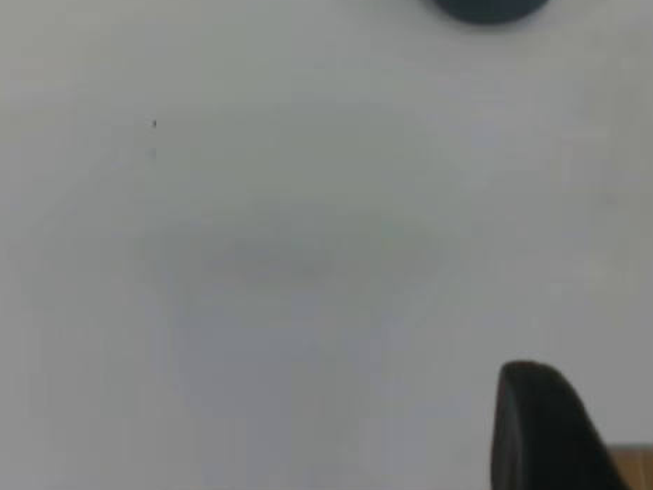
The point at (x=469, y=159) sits 22 in from the camera.
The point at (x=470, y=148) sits 22 in from the camera.
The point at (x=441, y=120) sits 22 in from the camera.
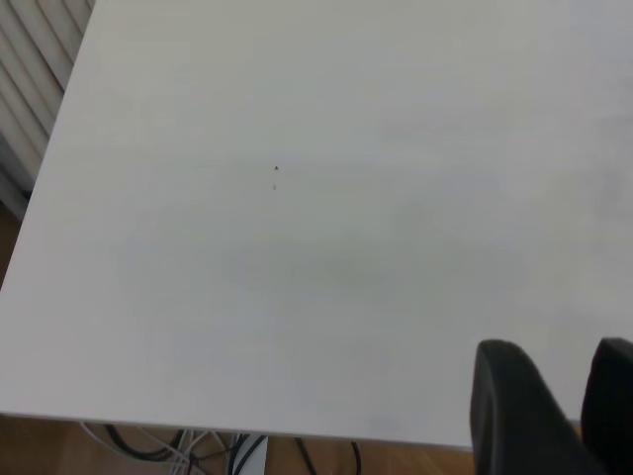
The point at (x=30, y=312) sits 20 in from the camera.
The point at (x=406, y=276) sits 20 in from the camera.
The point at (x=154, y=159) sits 23 in from the camera.
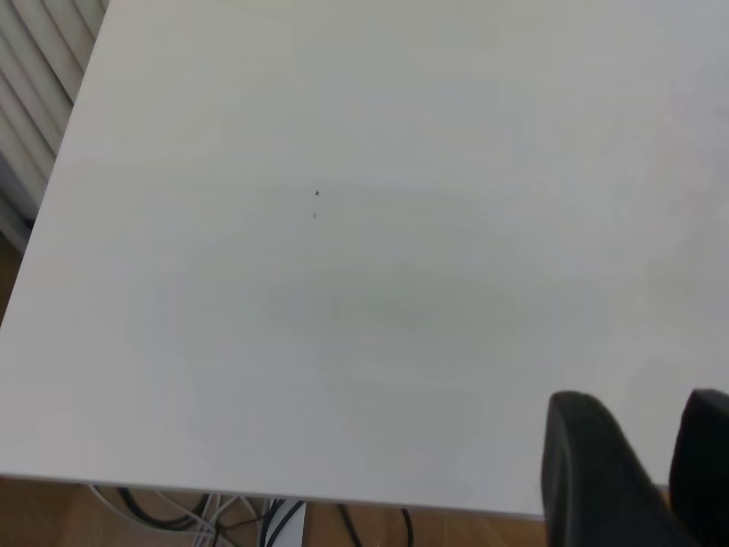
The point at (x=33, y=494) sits 57 in from the camera.
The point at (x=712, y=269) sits 21 in from the camera.
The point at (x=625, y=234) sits 21 in from the camera.
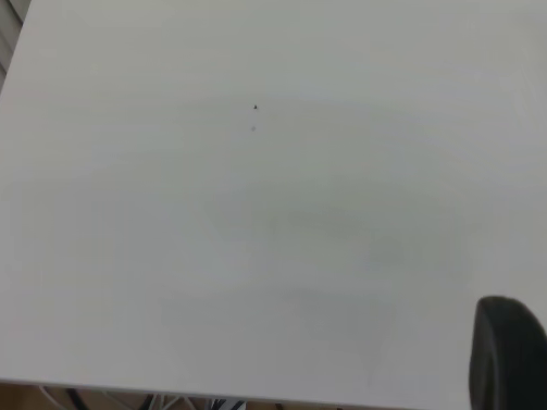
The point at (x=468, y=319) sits 19 in from the camera.
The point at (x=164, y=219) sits 21 in from the camera.
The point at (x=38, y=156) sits 22 in from the camera.
